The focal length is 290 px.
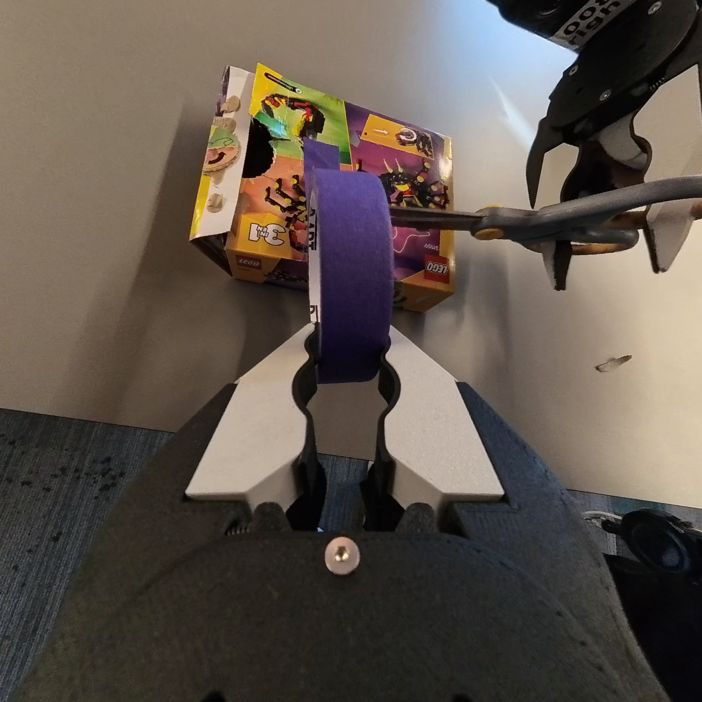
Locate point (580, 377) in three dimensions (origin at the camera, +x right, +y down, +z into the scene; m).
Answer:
(0.223, 0.026, 0.287)

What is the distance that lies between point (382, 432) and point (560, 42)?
281 mm

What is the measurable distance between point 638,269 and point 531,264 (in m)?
0.165

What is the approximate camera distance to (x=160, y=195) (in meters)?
0.211

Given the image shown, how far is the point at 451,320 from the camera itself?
0.851 feet

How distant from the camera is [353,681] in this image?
0.125ft

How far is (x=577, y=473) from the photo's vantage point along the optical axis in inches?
10.27

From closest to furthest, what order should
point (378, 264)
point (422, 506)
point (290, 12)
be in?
point (422, 506)
point (378, 264)
point (290, 12)

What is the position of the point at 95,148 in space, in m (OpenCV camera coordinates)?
(-0.178, -0.140, 0.205)

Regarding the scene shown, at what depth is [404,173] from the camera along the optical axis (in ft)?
0.724

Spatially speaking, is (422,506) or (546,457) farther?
(546,457)

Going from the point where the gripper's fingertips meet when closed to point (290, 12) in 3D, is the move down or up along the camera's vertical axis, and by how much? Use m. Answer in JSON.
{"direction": "up", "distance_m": 0.311}

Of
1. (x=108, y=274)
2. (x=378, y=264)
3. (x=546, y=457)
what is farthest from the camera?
(x=546, y=457)

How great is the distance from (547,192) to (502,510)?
229 millimetres

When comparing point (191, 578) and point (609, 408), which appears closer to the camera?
point (191, 578)

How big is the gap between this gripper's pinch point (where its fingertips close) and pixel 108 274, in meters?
0.164

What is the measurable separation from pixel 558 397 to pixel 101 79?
0.452 metres

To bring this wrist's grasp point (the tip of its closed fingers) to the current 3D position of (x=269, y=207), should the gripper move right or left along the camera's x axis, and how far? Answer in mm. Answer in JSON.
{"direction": "left", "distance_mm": 51}

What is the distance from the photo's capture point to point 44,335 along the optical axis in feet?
0.570

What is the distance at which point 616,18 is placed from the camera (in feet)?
0.589

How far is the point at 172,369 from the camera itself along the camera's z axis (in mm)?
189

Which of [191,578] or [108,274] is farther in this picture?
[108,274]

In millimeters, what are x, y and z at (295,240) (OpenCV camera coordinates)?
(-35, -70, 185)

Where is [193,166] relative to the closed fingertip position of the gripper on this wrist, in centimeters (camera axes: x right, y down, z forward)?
(-11.8, -12.4, 6.9)

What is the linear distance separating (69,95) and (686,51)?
377 mm

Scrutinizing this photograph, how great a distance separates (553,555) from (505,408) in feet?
0.736

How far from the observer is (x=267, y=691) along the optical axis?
3.8 cm
